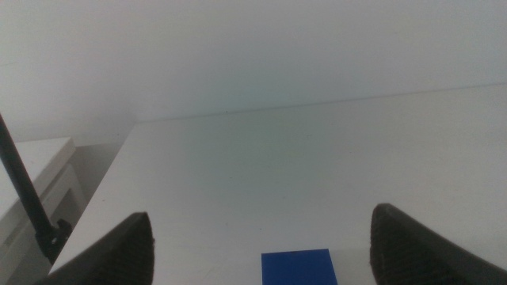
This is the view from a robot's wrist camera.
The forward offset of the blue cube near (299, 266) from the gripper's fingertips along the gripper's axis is 11 cm.
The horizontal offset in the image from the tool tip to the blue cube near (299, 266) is 3 cm right.
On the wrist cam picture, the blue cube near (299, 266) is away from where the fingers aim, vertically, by 10 cm down.
